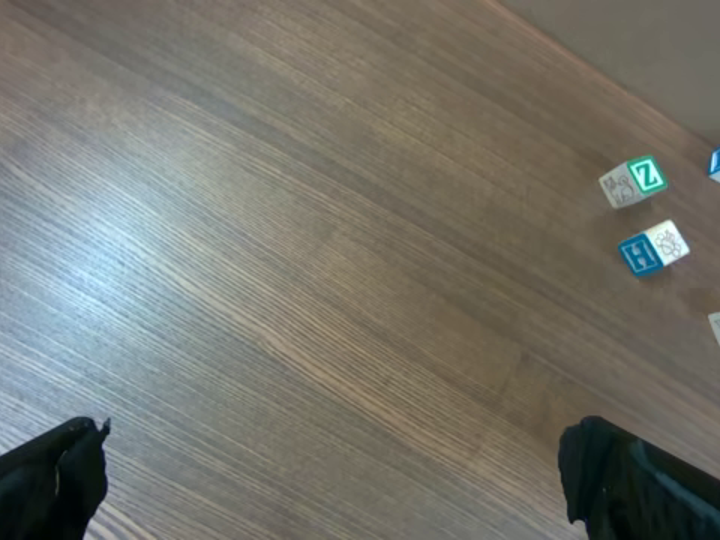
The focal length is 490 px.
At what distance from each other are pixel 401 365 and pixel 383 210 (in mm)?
114

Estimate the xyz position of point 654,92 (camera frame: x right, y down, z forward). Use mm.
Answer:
(273, -165, 459)

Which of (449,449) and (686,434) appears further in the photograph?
(686,434)

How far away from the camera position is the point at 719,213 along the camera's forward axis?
449 millimetres

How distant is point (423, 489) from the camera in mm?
313

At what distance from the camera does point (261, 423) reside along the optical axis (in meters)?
0.301

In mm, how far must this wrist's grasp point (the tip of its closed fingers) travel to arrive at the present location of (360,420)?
230

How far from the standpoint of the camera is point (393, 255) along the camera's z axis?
0.357m

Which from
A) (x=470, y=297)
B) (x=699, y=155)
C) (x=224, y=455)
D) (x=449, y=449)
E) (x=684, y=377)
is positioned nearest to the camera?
(x=224, y=455)

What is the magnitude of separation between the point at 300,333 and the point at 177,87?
204 millimetres

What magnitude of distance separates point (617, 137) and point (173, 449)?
0.441 meters

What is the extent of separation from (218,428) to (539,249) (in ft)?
0.891

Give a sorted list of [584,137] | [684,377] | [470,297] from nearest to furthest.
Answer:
[470,297], [684,377], [584,137]

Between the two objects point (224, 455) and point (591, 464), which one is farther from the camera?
point (224, 455)

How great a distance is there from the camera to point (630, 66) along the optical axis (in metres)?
0.450

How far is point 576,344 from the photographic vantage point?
372mm

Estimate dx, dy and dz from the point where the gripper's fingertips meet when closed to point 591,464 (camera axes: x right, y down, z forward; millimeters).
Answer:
(48, 2, -4)

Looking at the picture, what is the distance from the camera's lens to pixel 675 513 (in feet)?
0.229

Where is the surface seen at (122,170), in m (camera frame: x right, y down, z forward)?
(-0.163, -0.068, 0.326)

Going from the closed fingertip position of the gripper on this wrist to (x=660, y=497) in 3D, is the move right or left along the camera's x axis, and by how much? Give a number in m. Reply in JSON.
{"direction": "right", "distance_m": 0.049}

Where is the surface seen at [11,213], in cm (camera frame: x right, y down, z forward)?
(-22.3, -3.6, 30.0)

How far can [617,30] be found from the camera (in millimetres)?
430

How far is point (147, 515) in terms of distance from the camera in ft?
0.890

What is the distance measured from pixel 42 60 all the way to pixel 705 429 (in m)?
0.561

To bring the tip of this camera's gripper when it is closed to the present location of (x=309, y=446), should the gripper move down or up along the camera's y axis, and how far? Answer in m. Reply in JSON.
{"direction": "down", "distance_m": 0.077}

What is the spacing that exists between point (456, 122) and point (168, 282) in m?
0.260

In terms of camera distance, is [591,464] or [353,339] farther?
[353,339]
